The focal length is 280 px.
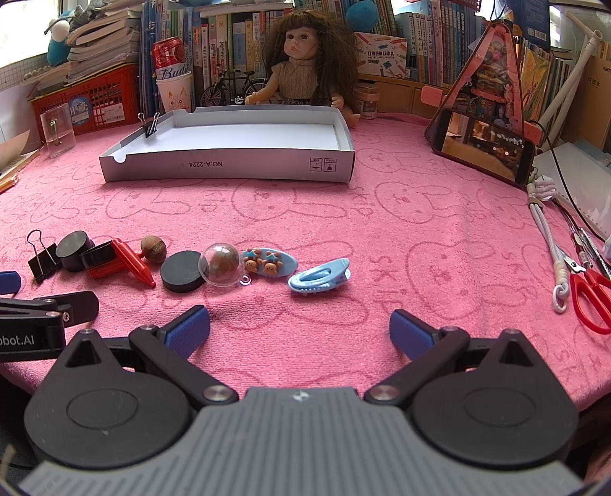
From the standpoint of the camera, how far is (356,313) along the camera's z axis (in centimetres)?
16.3

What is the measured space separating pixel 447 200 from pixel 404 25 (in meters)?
0.482

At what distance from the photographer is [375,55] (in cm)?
49.2

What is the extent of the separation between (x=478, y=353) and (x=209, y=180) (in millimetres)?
281

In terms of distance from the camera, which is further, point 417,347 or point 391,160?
point 391,160

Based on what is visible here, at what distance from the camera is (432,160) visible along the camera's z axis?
36.9 centimetres

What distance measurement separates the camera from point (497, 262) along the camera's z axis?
200mm

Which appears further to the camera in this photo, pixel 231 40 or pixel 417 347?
pixel 231 40

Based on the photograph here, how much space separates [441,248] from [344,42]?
403mm

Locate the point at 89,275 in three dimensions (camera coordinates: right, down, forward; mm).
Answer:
(-162, 24, 171)

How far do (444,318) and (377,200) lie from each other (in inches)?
5.55

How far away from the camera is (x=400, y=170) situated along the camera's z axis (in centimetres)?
32.9

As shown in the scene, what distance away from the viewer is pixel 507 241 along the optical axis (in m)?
0.224

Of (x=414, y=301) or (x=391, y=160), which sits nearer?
(x=414, y=301)

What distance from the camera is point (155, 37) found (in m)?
0.436

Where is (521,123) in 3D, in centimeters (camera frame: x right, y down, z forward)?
(34.2, -18.9, 31.6)

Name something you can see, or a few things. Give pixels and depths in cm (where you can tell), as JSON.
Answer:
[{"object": "clear dome capsule", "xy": [220, 264]}, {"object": "small black binder clip", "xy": [152, 126], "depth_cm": 37.0}, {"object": "ribbed light blue hair clip", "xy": [319, 281], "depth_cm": 16.9}]

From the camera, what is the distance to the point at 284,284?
6.99 inches
